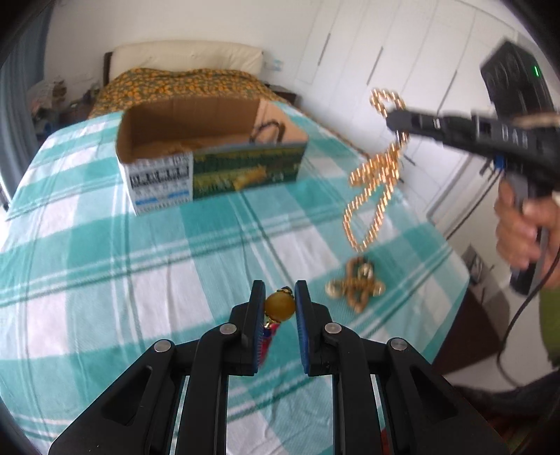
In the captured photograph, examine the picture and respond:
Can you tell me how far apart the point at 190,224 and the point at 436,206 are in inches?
78.70

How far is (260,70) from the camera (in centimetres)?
189.8

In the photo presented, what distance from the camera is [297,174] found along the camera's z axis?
0.356 meters

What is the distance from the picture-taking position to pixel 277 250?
263 mm

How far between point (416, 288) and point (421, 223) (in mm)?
195

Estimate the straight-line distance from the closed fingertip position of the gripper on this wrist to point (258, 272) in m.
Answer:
0.108

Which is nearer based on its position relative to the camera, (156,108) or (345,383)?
(345,383)

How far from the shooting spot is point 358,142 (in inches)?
76.13

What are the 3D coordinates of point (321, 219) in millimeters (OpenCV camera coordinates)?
(65, -20, 323)

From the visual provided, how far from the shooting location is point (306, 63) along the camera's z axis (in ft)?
6.774

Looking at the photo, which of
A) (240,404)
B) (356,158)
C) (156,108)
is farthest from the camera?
(356,158)

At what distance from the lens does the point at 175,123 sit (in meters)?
0.342

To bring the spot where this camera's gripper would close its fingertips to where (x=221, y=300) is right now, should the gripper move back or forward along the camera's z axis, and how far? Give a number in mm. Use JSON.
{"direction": "forward", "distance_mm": 72}

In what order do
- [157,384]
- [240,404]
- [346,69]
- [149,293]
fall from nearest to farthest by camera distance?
[157,384]
[240,404]
[149,293]
[346,69]

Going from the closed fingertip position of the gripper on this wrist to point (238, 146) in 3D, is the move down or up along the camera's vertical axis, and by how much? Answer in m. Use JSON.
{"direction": "up", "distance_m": 0.140}

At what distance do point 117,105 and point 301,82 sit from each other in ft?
6.948

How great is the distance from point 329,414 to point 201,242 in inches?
9.13

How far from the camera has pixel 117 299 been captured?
0.167m

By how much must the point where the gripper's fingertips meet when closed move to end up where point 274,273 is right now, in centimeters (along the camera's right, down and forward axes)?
(-0.4, 1.1, 10.9)

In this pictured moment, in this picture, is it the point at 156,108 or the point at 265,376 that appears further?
the point at 156,108

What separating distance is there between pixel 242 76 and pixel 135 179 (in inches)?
88.01

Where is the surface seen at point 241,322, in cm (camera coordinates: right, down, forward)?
(-1.6, 3.7, 8.4)

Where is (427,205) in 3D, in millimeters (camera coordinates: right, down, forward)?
(1280, -227, 1539)

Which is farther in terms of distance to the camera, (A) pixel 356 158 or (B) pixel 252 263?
(A) pixel 356 158

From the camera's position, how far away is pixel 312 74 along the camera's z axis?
206.7 cm

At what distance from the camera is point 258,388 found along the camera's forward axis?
0.506 ft

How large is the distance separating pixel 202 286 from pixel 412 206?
0.471 m
